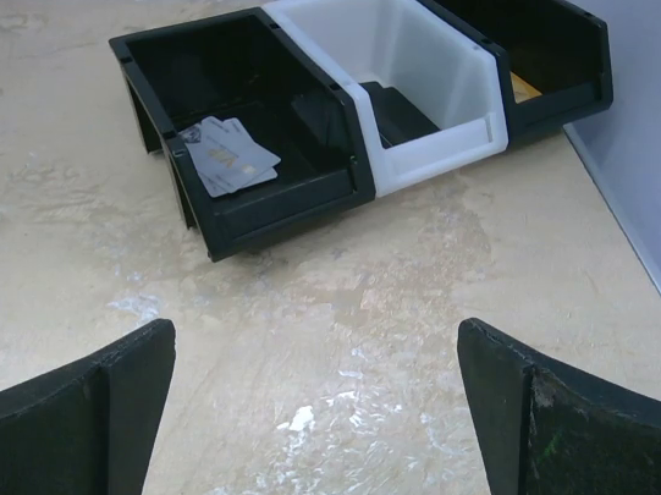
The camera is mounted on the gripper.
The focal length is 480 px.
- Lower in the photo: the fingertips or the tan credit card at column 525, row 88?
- the fingertips
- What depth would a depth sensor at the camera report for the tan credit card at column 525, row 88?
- 45 centimeters
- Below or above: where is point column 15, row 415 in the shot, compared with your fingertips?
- below
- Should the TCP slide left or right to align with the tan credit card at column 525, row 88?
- right
